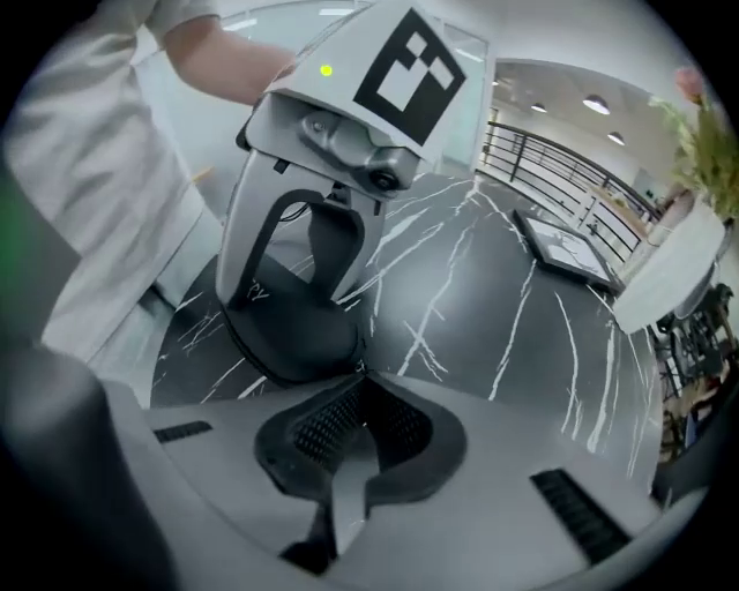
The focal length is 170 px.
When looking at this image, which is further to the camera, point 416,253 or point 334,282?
point 416,253

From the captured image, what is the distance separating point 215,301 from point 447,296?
27.0 cm

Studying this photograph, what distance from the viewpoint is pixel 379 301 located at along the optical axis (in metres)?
0.17

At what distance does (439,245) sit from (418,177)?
0.891ft

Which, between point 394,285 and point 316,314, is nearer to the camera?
point 316,314

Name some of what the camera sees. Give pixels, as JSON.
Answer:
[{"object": "white planter", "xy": [680, 261]}]

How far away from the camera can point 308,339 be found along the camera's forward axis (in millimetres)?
112

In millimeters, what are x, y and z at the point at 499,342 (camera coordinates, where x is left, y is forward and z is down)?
(-118, 132, 48)

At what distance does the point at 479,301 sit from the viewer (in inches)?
6.26

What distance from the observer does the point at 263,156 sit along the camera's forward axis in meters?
0.08

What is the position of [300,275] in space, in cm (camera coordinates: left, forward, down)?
(7.9, 19.4, -1.7)

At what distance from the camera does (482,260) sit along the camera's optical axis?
0.19m

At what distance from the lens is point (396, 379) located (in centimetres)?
7.8

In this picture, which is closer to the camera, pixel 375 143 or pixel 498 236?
pixel 375 143

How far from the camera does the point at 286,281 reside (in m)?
0.12

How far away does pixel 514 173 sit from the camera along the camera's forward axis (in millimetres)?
2051

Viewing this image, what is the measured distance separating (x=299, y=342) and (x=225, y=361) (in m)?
0.10

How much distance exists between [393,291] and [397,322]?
1.36 inches
